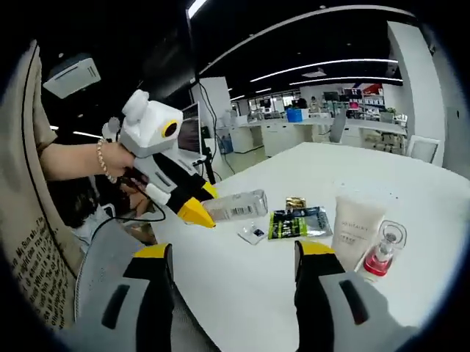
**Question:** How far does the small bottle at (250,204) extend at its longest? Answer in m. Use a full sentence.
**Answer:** From one end to the other, the small bottle at (250,204) is roughly 0.074 meters.

